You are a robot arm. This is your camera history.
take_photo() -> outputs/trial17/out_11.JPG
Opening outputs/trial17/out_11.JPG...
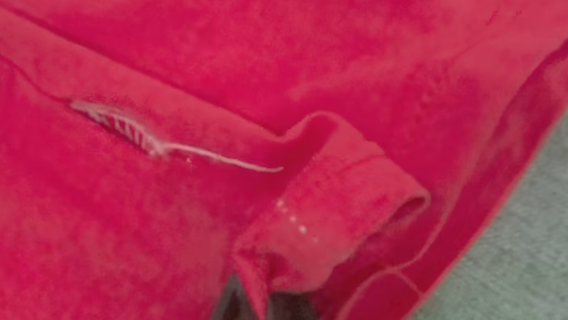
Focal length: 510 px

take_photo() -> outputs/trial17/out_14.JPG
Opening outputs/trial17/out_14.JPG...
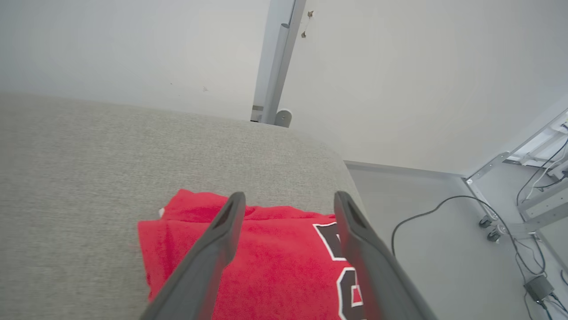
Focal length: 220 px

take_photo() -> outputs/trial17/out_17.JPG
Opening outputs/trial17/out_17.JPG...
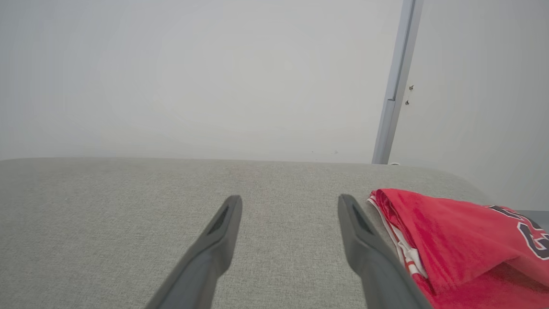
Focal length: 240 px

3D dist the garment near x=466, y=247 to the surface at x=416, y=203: 0.065 metres
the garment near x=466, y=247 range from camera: 0.204 metres
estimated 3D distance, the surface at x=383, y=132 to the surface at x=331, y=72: 0.243 metres
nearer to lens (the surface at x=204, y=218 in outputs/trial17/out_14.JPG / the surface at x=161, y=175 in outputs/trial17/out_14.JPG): The surface at x=204, y=218 in outputs/trial17/out_14.JPG
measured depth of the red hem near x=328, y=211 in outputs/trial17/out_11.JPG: 0.090 metres
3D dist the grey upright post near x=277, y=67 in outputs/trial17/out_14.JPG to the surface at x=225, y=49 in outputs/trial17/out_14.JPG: 0.145 metres
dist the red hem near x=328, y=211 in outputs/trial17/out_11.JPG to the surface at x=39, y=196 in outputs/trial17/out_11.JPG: 0.061 metres
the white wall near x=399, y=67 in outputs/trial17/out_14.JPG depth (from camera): 0.608 metres
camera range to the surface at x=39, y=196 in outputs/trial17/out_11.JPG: 0.104 metres
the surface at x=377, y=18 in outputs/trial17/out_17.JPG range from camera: 0.523 metres
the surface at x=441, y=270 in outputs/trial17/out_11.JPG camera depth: 0.099 metres
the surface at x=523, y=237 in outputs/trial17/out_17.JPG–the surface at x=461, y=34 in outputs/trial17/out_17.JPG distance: 0.560 metres
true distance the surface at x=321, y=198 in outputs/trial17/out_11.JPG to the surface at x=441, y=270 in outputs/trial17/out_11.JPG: 0.029 metres
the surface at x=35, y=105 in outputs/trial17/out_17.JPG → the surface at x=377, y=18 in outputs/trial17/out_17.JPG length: 0.900 metres
